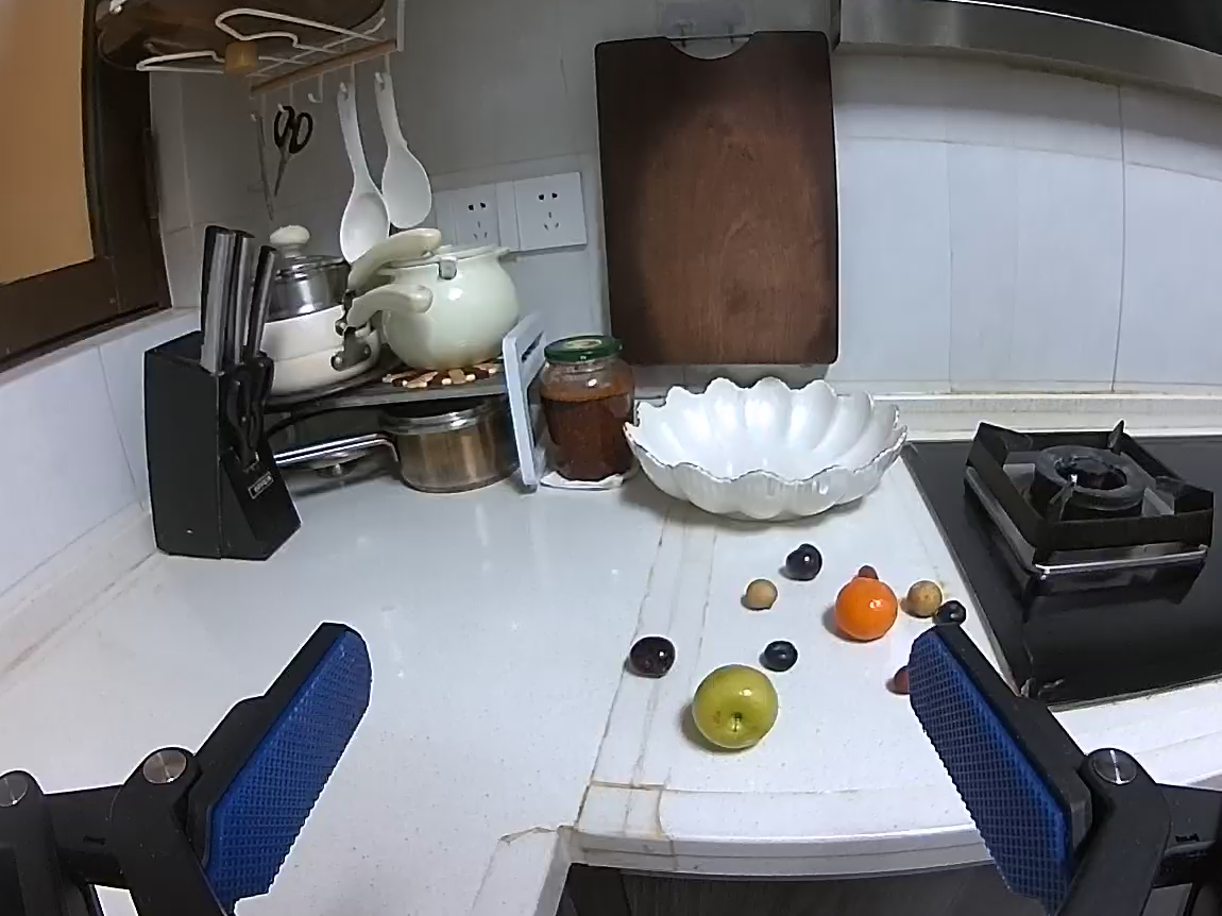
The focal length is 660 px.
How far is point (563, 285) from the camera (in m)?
0.788
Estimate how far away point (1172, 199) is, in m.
0.601
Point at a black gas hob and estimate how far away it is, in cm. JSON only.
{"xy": [1103, 584], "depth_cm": 42.0}
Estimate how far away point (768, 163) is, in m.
0.669
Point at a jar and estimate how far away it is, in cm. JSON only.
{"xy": [583, 384], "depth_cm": 66.8}
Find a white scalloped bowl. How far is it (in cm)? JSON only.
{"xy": [766, 451], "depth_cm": 73.3}
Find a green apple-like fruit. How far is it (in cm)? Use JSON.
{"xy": [731, 700], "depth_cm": 33.2}
